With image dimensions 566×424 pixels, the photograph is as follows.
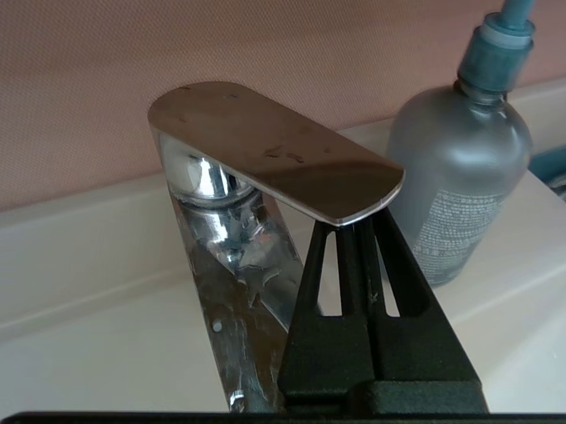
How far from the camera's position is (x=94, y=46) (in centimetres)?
20.7

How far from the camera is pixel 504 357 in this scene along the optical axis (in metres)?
0.304

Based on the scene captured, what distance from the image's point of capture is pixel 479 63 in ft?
0.488

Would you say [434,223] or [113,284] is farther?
[113,284]

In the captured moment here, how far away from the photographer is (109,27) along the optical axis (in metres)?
0.204

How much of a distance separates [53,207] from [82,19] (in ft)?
0.394

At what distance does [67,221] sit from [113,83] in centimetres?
9.7

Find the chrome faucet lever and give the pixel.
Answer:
[275, 150]

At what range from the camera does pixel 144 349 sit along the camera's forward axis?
0.283 m

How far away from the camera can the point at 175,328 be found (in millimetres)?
291

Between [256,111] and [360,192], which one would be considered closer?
[360,192]

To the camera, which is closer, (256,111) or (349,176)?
(349,176)

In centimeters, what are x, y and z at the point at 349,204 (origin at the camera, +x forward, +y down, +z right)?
(9.6, -0.2, 1.7)

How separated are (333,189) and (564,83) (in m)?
0.334

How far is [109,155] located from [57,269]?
0.094m

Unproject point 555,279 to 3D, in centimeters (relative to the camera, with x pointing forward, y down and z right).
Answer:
(27.8, 5.3, 21.3)

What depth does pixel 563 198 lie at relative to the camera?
1.051ft

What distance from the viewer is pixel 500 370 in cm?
30.6
